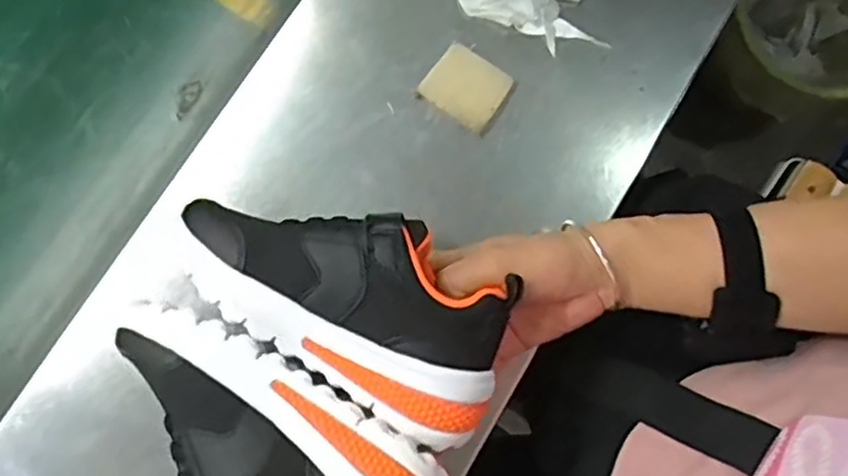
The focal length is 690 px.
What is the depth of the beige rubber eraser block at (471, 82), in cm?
48.8
